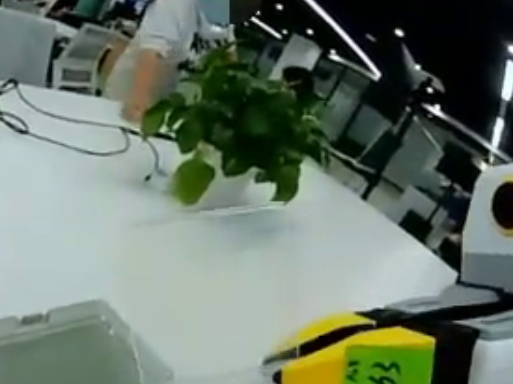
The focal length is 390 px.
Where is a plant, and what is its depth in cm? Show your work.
Pixel: (237, 114)
Edges: (177, 196), (288, 88)
Size in the image = √((288 - 177)² + (196 - 88)²) = 155 px
Physical size ≈ 27.9 cm
Distance from the camera = focal length × physical size / size in the image = 390 × 27.9 / 155 = 70.2 cm
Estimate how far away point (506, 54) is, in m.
3.003
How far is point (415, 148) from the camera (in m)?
4.834
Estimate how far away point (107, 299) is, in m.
0.424
